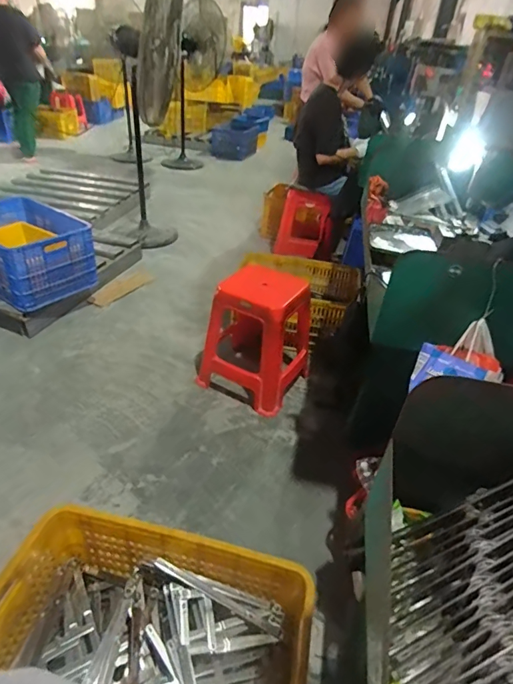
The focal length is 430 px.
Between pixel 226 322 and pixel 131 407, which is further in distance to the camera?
pixel 226 322

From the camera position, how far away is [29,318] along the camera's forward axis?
1942 mm

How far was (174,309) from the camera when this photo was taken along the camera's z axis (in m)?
2.38

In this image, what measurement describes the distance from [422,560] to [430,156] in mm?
1617

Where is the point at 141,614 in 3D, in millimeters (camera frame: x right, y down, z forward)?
(-243, 576, 914)

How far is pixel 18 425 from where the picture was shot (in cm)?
154.5

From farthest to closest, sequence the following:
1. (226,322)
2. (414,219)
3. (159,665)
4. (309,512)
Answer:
(226,322) > (414,219) > (309,512) > (159,665)

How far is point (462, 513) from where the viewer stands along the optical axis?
511mm

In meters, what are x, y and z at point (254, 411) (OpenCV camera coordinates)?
(-0.009, 0.274, 1.716)

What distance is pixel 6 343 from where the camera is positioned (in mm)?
1851

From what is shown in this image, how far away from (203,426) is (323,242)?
5.051ft

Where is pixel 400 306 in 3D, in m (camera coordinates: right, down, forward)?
(0.318, -0.079, 0.952)

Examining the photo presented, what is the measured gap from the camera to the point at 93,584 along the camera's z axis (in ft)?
3.33

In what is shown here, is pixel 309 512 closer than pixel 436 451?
No

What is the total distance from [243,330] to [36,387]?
88.7cm

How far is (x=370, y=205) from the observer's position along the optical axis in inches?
72.01

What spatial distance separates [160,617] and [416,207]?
5.458 ft

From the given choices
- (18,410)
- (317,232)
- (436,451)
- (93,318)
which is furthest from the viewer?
(317,232)

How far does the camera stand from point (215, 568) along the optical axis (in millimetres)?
971

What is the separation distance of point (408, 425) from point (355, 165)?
2.22 m

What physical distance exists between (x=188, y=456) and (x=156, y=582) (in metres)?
0.53

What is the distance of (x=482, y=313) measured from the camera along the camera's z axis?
35.80 inches

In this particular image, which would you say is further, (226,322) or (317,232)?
(317,232)
